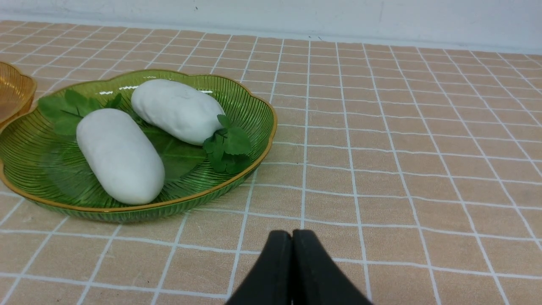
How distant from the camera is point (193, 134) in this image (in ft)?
1.235

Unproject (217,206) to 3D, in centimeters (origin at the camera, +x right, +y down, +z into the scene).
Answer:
(-5.3, 4.1, 33.4)

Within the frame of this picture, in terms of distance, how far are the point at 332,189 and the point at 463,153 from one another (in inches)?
6.59

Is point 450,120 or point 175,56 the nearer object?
point 450,120

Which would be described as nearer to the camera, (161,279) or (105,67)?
(161,279)

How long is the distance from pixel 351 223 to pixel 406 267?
5.7 cm

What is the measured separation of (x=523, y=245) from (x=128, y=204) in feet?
1.070

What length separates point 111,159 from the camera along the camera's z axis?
1.018 ft

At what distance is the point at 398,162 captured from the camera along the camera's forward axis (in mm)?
405

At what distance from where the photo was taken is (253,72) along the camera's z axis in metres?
0.578

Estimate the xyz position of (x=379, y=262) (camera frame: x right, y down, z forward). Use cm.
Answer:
(7.7, 7.9, 29.4)

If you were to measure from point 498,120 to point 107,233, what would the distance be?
0.468 metres

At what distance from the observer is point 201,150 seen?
0.399 m

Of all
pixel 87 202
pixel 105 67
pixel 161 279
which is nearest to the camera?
pixel 161 279

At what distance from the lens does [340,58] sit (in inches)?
25.25

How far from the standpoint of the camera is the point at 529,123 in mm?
490

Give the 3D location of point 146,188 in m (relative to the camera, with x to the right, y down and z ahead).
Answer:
(-0.106, 0.023, 0.308)

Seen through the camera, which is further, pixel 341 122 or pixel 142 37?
pixel 142 37

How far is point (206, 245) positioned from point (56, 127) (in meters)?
0.220

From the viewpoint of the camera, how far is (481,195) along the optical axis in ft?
1.202

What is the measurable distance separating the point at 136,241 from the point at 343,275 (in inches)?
9.75

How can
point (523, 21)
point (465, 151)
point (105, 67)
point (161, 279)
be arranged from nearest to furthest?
point (161, 279) < point (465, 151) < point (105, 67) < point (523, 21)

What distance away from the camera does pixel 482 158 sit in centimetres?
41.8
